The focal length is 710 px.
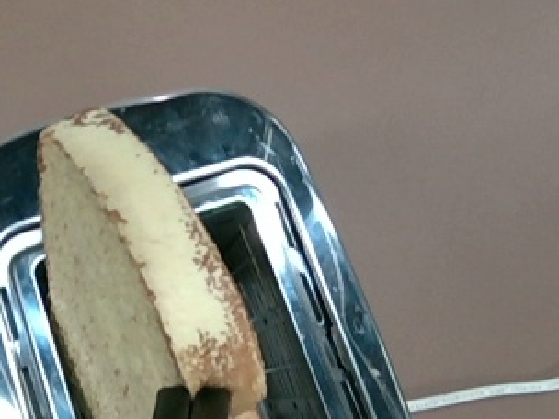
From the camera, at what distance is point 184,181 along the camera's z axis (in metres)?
0.285

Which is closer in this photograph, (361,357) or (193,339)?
(193,339)

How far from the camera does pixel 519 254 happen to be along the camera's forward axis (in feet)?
1.675

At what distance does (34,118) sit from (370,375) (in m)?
0.291

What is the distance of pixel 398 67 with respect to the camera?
529mm

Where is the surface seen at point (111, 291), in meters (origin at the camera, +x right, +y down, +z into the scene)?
(-0.042, 0.020, 0.177)

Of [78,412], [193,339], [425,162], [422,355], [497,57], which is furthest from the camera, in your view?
[497,57]

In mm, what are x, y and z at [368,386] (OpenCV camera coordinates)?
(34, 68, 281)

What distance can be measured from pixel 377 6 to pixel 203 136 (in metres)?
0.298

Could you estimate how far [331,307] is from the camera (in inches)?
11.31

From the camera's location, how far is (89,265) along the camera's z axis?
18.6cm

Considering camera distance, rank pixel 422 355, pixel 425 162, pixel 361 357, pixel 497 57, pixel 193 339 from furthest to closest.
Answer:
1. pixel 497 57
2. pixel 425 162
3. pixel 422 355
4. pixel 361 357
5. pixel 193 339

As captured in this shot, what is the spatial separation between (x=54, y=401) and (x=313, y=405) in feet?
0.335

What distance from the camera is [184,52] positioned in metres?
0.494

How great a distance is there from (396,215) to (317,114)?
0.089 m

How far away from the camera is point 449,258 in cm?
49.8

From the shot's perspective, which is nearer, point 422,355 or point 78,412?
point 78,412

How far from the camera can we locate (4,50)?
1.523 feet

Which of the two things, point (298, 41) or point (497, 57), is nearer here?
point (298, 41)

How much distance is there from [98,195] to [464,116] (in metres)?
0.410

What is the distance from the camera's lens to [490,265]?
1.651 feet

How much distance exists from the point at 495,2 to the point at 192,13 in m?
0.243

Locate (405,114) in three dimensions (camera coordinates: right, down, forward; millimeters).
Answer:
(91, -69, 519)
